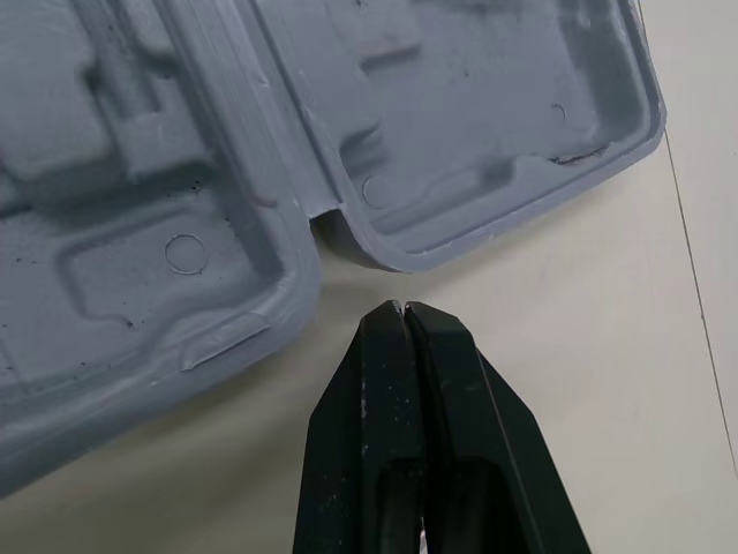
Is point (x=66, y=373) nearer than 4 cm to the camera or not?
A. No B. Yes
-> A. No
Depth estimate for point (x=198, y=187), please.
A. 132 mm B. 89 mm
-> B. 89 mm
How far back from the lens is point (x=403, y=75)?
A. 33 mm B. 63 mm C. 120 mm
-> C. 120 mm
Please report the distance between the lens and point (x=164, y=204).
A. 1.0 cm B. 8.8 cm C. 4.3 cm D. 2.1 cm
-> B. 8.8 cm
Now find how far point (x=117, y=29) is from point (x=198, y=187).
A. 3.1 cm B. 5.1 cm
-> A. 3.1 cm
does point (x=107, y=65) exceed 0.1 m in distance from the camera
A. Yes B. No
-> B. No
